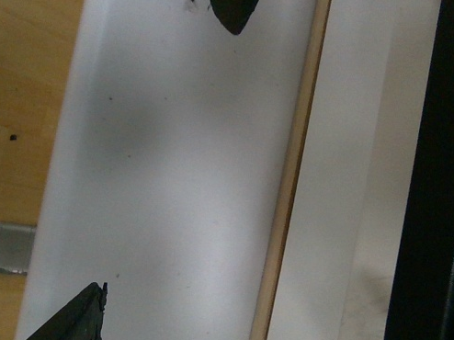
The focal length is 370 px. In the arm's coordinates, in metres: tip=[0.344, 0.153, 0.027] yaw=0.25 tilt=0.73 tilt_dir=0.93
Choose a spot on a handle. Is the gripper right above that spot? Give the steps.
Handle: at (448, 208)
Going straight down, the gripper lands at: (89, 223)
Offset right in the image ≈ 0.025 m
Offset up in the image ≈ 0.024 m
Image right, in the arm's axes = (cos(yaw), sin(yaw)) = (cos(0.25), sin(0.25)) = (0.969, 0.247)
Image up, in the arm's axes = (-sin(yaw), cos(yaw)) = (-0.247, 0.969)
Move = offset right * image right + offset up * image up = 0.025 * (0.969, 0.247) + 0.024 * (-0.247, 0.969) = (0.018, 0.029) m
New position = tip + move = (0.344, 0.153) + (0.018, 0.029) = (0.362, 0.182) m
Length of the move = sqrt(0.018^2 + 0.029^2) = 0.034 m
Lined up (within 0.02 m)? 0.034 >= 0.02, so no
